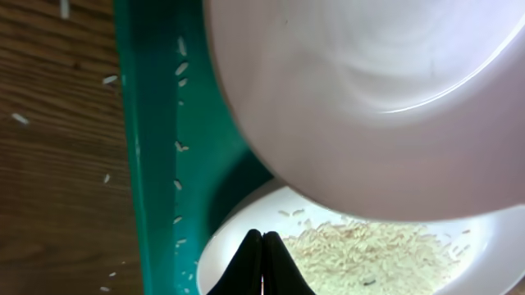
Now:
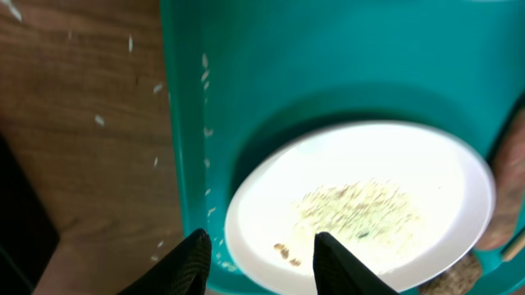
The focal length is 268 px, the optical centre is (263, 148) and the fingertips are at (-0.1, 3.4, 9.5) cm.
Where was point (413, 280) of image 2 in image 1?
out of view
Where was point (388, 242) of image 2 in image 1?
[395, 289]
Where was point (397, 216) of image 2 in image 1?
[412, 262]
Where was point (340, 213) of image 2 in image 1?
[346, 256]
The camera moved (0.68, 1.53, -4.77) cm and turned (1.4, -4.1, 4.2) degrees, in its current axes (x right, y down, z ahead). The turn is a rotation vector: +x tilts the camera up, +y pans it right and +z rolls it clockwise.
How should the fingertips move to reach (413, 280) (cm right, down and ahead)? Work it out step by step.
Match in image 1: out of view, so can't triangulate
Depth ≈ 23.2 cm
Right of the camera ≈ 13.2 cm
Down from the camera ≈ 11.7 cm
From the fingertips = (right, down, depth) − fingertips = (13.2, 11.7, 23.2) − (-0.1, 3.4, 9.5) = (13.3, 8.3, 13.7) cm
Would closing now pinch that exact spot? no
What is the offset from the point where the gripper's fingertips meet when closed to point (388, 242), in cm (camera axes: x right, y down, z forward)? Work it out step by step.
Match in image 1: (395, 289)
Lens distortion: small
With the camera's turn undone = (395, 289) rotated by (-1.4, 4.1, -4.2) degrees = (433, 292)
Disparity in y = 292 − 242 = 50 px
Pixels from centre = 292 − 148 = 144 px
Depth = (focal length × move down − pixels from centre × move ahead) / disparity = (268 × 1.53 − 144 × (-4.77)) / 50 = (410.04 − (-686.88)) / 50 = 1096.92 / 50 = 21.9 cm
Right of the camera ≈ 10.4 cm
Down from the camera ≈ 7.9 cm
From the fingertips = (right, down, depth) − fingertips = (10.4, 7.9, 21.9) − (-0.1, 3.4, 9.5) = (10.5, 4.5, 12.4) cm
Would closing now pinch that exact spot? no
